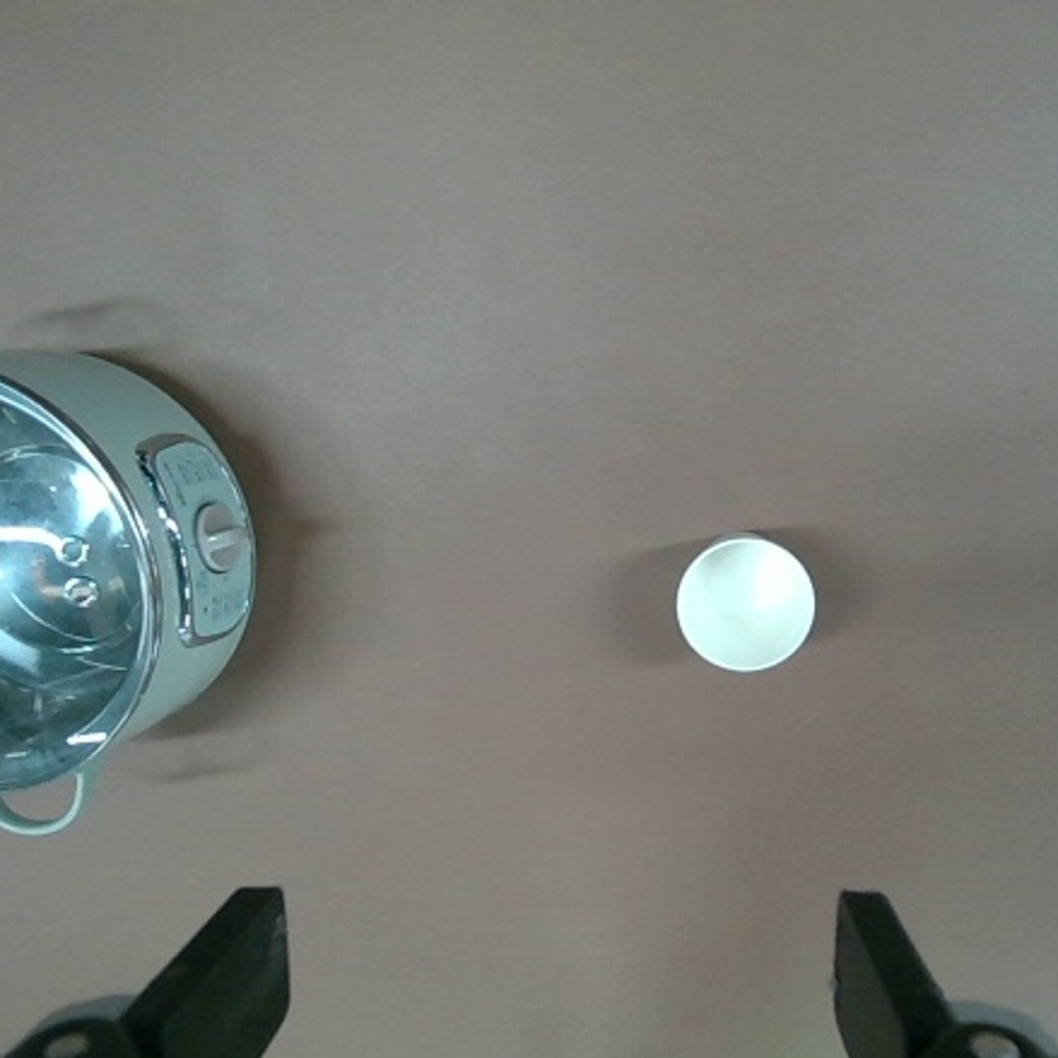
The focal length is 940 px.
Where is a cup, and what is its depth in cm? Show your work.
Location: (743, 596)
Opposite edges: (698, 556), (794, 652)
Apparent size = √((794 − 698)² + (652 − 556)²) = 136 px
Real size ≈ 7.8 cm
Distance = focal length × real size / apparent size = 940 × 7.8 / 136 = 53.9 cm
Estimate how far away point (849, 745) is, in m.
0.626
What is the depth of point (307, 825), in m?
0.663
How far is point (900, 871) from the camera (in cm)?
64.2
